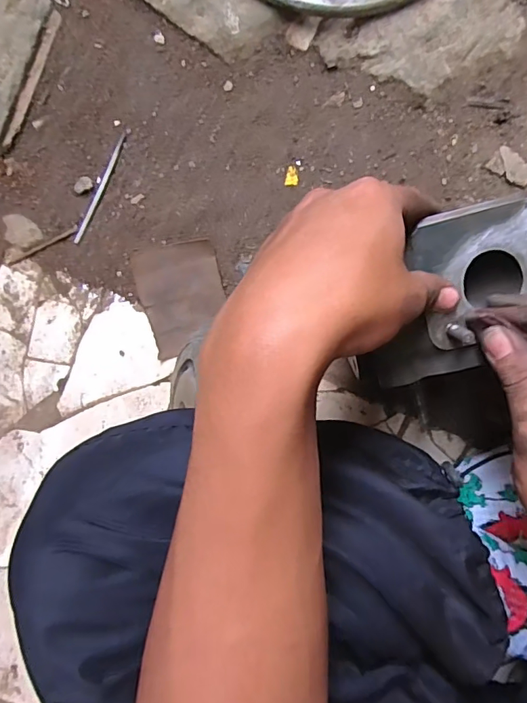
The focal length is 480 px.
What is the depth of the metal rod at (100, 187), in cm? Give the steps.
Opposite edges: (127, 131), (75, 244)
Real size ~ 11.3 cm
Size in pixels = sqrt((127 - 75)**2 + (244 - 131)**2) = 124 px
Distance = focal length * real size / size in pixels = 480 * 11.3 / 124 = 43.7 cm
